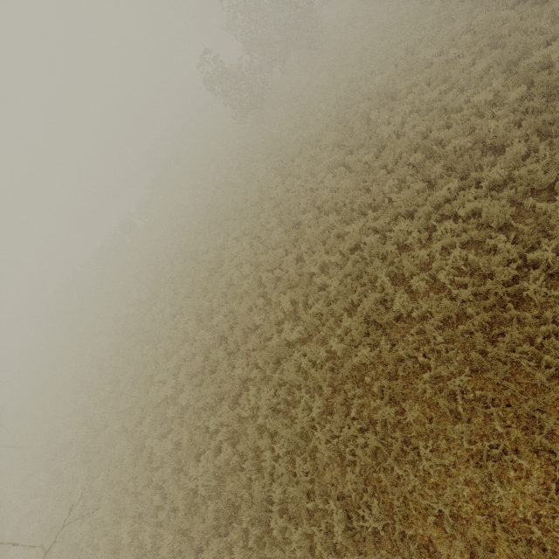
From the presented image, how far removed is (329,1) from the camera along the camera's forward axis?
2697 cm

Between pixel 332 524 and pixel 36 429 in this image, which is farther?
pixel 36 429

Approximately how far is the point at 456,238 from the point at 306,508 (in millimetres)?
7916

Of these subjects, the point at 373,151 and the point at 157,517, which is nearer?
the point at 157,517

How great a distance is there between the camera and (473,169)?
317 inches

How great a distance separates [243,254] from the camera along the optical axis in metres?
13.8

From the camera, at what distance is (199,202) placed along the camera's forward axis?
21.7 metres

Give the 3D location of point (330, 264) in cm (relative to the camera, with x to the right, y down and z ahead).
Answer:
(184, -55, 1005)

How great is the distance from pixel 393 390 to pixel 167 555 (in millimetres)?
7718

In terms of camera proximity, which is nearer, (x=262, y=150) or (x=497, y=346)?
(x=497, y=346)

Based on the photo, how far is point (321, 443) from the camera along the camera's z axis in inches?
258

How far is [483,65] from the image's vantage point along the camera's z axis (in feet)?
32.8

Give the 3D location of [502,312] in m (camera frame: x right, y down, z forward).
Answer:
(4.95, 0.73, 6.20)

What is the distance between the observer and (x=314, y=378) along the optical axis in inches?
303

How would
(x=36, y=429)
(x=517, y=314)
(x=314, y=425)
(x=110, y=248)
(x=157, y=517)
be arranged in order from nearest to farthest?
(x=517, y=314)
(x=314, y=425)
(x=157, y=517)
(x=36, y=429)
(x=110, y=248)

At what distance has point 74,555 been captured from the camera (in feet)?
34.2

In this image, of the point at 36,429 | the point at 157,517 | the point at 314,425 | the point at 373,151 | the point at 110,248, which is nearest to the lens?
the point at 314,425

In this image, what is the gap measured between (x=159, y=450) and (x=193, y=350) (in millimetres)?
3714

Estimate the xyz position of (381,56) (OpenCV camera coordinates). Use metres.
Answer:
(5.51, -12.10, 15.15)

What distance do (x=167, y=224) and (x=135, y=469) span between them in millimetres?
18305

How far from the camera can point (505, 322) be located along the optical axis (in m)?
6.04
